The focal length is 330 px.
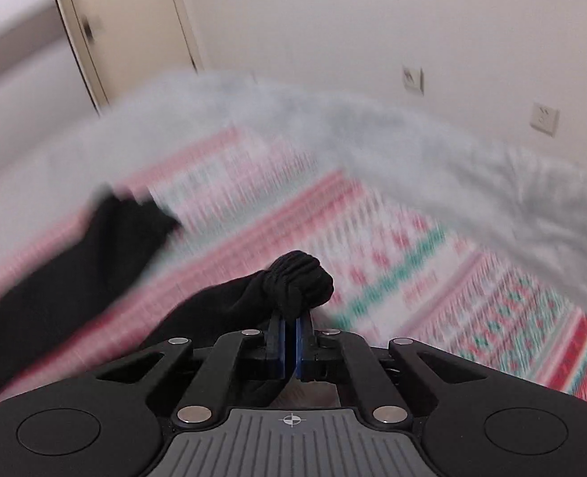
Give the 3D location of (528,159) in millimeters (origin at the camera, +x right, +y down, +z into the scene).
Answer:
(269, -91, 312)

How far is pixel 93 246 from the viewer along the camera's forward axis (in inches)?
14.75

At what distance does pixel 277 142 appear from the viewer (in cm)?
48.2

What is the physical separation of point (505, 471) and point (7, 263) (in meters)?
0.64

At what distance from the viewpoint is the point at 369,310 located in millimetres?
243

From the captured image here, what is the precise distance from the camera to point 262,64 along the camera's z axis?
169.0 centimetres

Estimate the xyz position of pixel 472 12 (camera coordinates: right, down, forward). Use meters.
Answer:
(0.521, -0.659, 0.720)

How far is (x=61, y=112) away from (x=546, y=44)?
2202mm

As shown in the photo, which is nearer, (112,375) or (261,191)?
(112,375)

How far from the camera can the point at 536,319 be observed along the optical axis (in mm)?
198

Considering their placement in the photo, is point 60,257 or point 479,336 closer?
point 479,336

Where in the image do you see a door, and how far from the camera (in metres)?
(123, 17), 1.714 metres

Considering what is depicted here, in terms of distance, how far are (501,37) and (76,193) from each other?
112.4cm

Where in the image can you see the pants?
(299, 281)

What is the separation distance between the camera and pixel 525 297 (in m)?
0.21

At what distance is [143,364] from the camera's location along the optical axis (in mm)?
77

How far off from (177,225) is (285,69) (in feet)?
4.81

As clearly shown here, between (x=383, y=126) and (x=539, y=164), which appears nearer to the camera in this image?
(x=539, y=164)

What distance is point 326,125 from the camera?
1.595ft
